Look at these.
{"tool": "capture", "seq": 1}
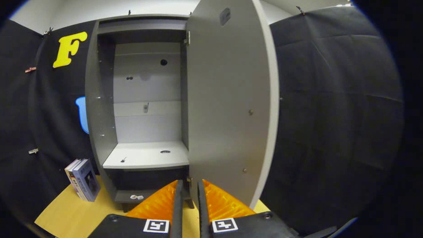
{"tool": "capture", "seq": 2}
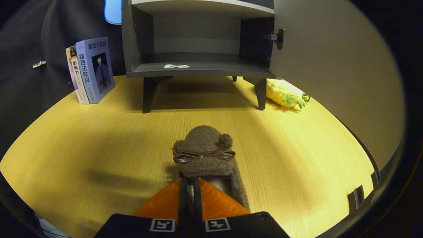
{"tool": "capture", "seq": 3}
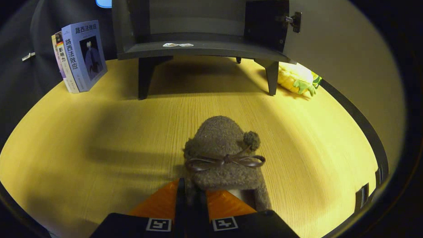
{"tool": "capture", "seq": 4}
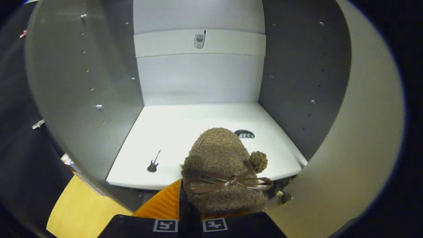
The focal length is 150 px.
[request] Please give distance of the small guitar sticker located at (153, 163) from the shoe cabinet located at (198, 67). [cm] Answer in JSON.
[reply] {"estimate_cm": 27.7}
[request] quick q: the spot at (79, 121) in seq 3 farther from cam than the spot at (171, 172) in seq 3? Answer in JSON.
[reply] {"estimate": true}
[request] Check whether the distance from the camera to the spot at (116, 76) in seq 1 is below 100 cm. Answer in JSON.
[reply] {"estimate": true}
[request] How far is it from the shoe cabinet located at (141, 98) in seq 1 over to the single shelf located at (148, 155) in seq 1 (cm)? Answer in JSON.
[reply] {"estimate_cm": 31.9}
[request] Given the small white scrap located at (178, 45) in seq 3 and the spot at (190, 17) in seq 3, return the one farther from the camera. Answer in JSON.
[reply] {"estimate": "spot at (190, 17) in seq 3"}
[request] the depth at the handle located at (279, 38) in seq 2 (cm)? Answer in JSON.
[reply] {"estimate_cm": 25.8}
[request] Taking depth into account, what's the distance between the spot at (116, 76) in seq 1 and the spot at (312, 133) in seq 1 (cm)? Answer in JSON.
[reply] {"estimate_cm": 118.0}
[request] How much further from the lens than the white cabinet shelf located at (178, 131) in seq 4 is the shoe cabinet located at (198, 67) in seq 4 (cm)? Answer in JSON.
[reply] {"estimate_cm": 6.0}
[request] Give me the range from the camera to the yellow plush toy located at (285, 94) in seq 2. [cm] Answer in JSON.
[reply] {"estimate_cm": 37.3}
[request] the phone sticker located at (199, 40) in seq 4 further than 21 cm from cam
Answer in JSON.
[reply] {"estimate": true}
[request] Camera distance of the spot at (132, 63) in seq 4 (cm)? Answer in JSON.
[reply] {"estimate_cm": 29.2}
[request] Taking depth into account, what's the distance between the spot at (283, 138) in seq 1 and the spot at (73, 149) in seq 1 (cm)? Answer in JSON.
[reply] {"estimate_cm": 145.1}
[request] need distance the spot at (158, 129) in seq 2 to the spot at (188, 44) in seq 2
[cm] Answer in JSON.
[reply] {"estimate_cm": 38.2}
